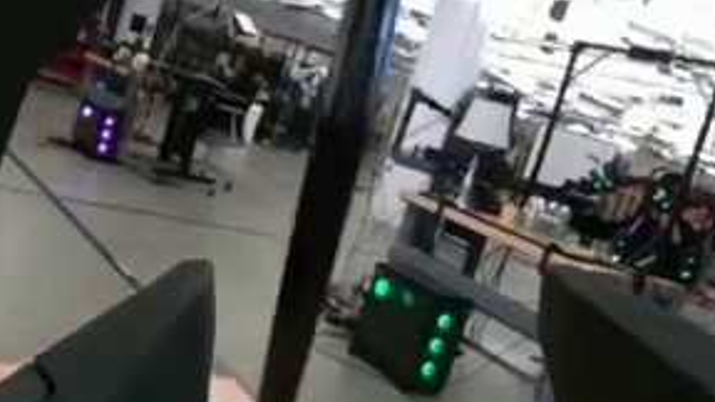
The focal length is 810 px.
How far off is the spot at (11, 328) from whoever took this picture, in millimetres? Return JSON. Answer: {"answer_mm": 2904}
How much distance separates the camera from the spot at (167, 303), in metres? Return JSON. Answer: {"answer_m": 0.088}
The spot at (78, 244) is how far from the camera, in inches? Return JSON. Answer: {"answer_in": 163.3}
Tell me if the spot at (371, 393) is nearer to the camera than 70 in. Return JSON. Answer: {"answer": false}
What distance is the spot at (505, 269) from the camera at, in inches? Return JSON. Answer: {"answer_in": 164.6}
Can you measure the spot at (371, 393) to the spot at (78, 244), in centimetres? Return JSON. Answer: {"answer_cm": 173.9}
